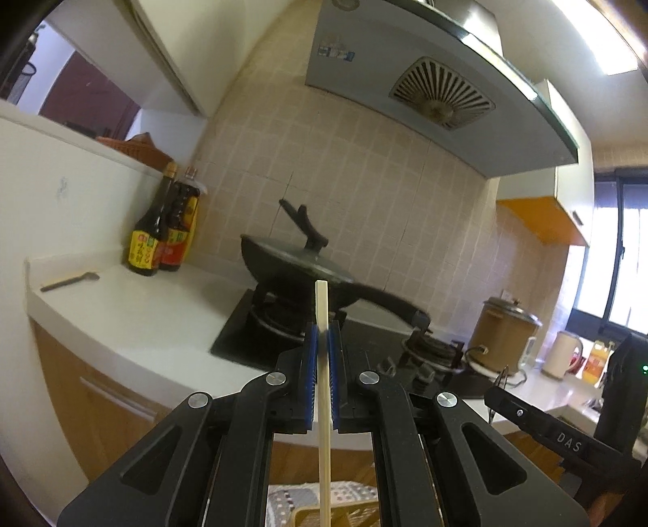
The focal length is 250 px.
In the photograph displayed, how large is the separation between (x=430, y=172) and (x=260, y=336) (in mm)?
847

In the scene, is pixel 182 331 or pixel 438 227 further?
pixel 438 227

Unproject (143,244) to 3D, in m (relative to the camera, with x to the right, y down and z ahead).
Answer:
(-0.411, -0.055, 0.461)

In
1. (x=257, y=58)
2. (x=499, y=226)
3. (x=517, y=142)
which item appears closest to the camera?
(x=517, y=142)

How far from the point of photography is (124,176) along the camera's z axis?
39.7 cm

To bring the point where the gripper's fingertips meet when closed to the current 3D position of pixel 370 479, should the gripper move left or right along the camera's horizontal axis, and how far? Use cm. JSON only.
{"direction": "right", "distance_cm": 7.9}

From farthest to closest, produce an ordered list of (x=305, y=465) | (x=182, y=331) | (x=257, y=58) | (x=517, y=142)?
(x=257, y=58)
(x=517, y=142)
(x=182, y=331)
(x=305, y=465)

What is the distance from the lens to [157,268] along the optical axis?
521 mm

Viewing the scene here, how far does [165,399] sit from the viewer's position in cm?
22.9

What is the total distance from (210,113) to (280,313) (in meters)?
0.715

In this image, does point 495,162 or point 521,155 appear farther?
point 495,162

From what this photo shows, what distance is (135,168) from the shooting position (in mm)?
427

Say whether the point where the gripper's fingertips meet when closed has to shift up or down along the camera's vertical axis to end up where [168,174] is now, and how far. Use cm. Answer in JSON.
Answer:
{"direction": "up", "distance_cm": 25.8}

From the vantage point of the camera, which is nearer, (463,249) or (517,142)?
(517,142)

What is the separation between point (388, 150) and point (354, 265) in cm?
44.8

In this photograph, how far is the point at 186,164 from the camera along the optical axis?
695 millimetres

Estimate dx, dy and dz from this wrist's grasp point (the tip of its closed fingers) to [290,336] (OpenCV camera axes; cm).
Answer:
(-6.4, 9.9, 34.8)

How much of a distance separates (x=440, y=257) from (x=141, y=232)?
995 millimetres

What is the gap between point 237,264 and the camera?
80.0 centimetres

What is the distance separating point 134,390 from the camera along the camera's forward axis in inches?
8.74

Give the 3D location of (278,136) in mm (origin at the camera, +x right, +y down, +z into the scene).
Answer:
(-156, -451, 759)

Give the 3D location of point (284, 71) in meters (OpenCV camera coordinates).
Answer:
(-0.149, -0.744, 0.718)

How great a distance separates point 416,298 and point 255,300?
641mm

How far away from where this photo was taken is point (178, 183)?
56.1 centimetres

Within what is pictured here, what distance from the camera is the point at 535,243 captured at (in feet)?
3.322

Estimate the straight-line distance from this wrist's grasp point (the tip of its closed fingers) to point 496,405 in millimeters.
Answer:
152

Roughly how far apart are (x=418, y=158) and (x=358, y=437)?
0.921 meters
